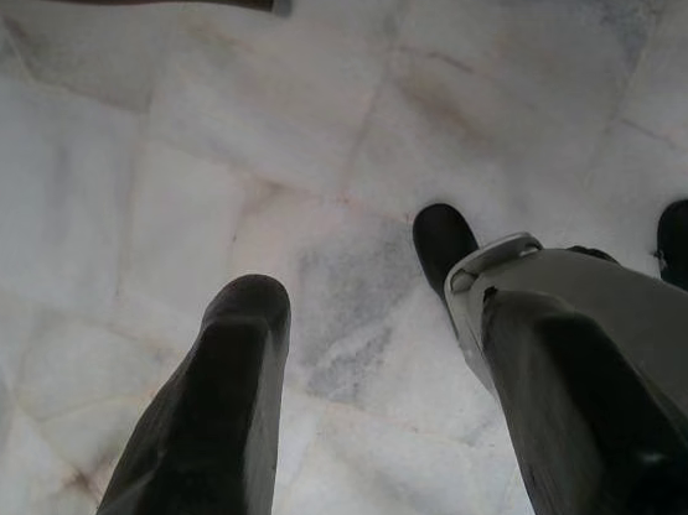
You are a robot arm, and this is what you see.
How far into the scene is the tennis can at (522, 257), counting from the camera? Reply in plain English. I don't see the tennis can anywhere in the frame.
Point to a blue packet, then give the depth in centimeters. I can't tell, because I don't see any blue packet.
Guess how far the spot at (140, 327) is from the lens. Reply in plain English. The camera is separated from the spot at (140, 327) by 69.4 cm.
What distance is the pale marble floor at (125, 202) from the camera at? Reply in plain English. The scene depth at the pale marble floor at (125, 202) is 68.0 cm.
